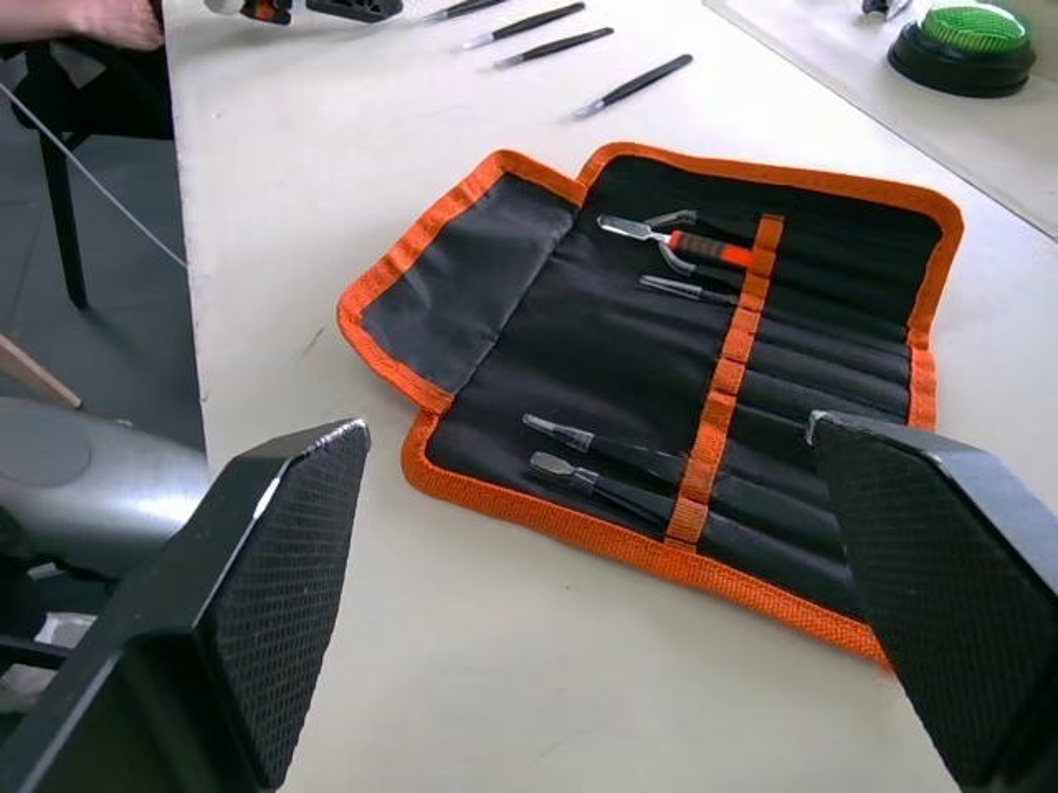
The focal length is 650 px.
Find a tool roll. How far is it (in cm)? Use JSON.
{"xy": [508, 314], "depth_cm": 25.0}
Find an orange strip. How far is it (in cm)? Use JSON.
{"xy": [691, 503], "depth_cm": 19.5}
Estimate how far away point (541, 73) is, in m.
0.401
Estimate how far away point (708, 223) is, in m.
0.289
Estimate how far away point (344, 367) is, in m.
0.233
